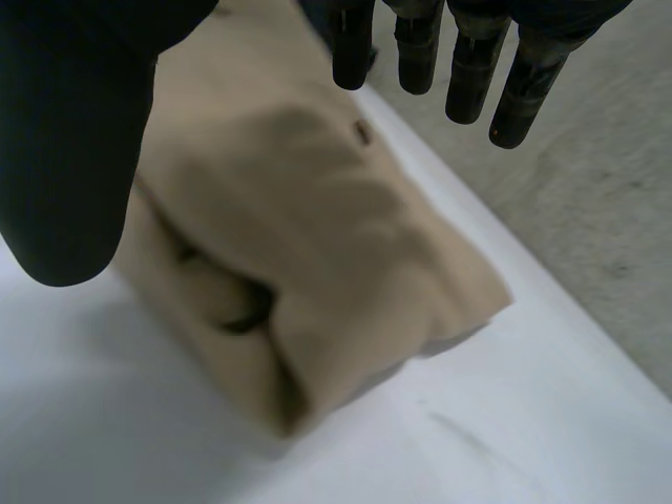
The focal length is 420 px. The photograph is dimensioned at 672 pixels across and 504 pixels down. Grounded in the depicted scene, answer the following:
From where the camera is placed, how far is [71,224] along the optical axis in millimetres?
76

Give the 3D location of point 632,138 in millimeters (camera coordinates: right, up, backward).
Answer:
(420, 155, -573)

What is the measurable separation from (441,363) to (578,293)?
0.48 metres

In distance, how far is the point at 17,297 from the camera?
0.12 meters

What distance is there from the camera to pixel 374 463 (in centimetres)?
15.8

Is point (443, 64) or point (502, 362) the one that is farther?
point (443, 64)

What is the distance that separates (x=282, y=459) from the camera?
0.444 feet

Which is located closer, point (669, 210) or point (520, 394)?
point (520, 394)

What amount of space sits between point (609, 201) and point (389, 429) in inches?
22.73

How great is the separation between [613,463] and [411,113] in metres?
0.65

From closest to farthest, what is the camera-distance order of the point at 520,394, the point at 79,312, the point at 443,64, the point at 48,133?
the point at 48,133, the point at 79,312, the point at 520,394, the point at 443,64

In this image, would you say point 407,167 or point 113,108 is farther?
point 407,167

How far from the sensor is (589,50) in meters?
0.60

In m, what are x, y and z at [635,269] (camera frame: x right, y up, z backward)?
(0.423, -0.029, -0.571)

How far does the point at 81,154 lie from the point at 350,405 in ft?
0.46

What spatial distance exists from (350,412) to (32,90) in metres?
0.15

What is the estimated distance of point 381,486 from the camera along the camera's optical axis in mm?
152

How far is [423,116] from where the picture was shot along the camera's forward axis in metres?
0.77

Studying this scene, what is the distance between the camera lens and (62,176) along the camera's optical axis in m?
0.07

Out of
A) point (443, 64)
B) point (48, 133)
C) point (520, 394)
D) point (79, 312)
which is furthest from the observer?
point (443, 64)

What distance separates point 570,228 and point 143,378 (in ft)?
2.14

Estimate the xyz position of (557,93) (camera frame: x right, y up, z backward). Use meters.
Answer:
(0.345, 0.238, -0.631)

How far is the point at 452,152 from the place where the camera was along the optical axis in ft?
2.42
